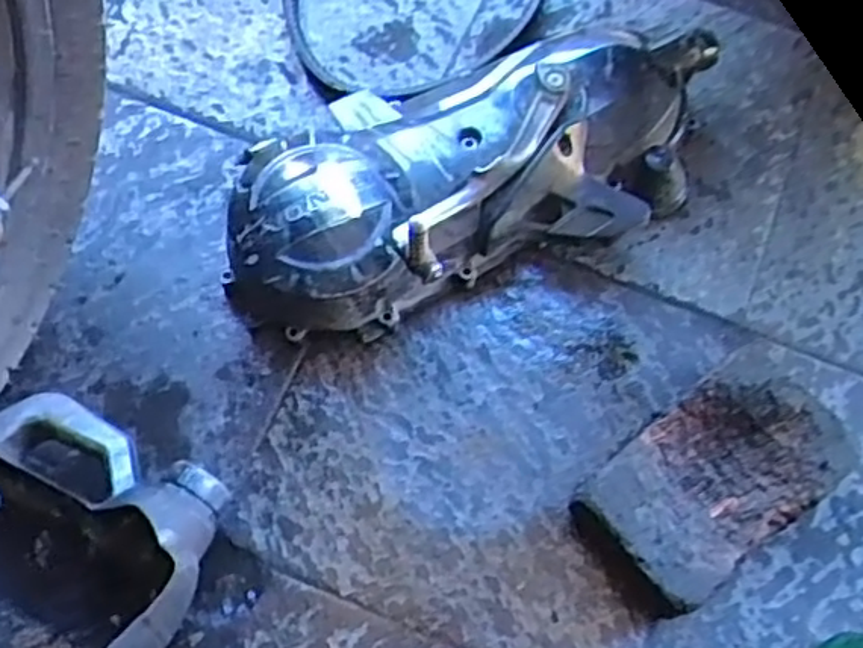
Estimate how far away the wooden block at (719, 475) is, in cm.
60.0
